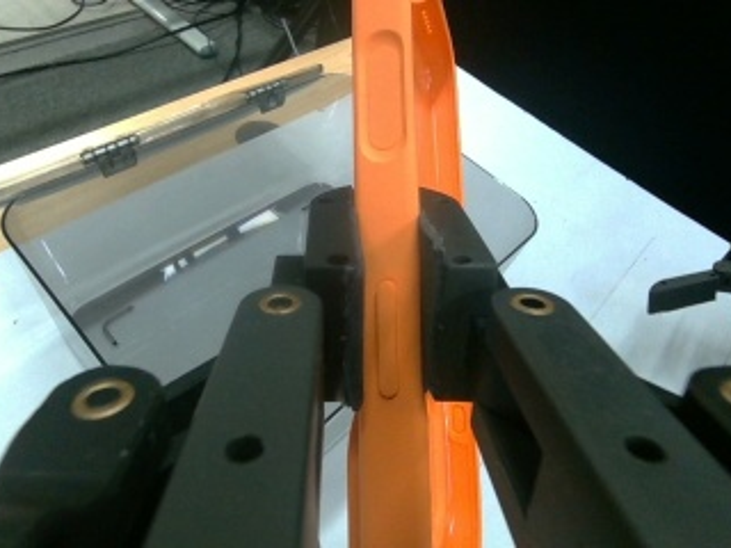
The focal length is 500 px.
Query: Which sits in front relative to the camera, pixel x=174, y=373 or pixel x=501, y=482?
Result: It's pixel x=501, y=482.
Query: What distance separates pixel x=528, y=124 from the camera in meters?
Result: 0.51 m or so.
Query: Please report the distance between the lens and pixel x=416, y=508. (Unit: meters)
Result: Roughly 0.09 m from the viewpoint.
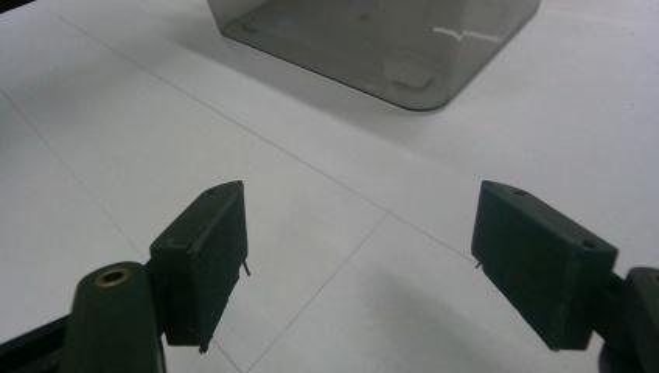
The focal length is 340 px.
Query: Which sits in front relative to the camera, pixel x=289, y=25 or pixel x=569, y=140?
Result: It's pixel x=569, y=140.
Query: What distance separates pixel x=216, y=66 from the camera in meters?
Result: 0.27 m or so.
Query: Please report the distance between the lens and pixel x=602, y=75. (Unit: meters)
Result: Roughly 0.20 m from the viewpoint.
